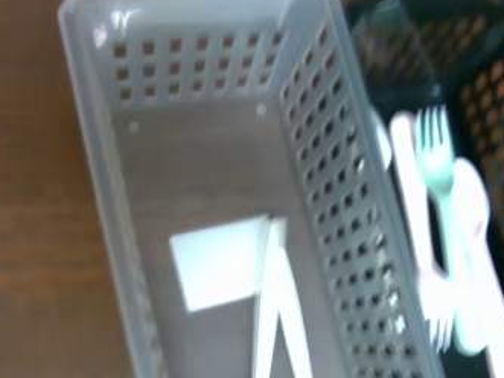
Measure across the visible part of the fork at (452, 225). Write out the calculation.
True span ≈ 16.2 cm
Opposite edges: (428, 109), (479, 351)
Span in the image = sqrt((479 - 428)^2 + (351 - 109)^2) = 247 px
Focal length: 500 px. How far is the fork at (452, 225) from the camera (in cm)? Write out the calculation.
Distance from the camera = focal length * true span / span in the image = 500 * 16.2 / 247 = 32.8 cm
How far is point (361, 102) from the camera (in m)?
0.23
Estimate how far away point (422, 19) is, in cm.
27.1
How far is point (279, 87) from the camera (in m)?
0.30
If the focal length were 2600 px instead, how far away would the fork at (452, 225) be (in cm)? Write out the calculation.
Distance from the camera = focal length * true span / span in the image = 2600 * 16.2 / 247 = 170.5 cm
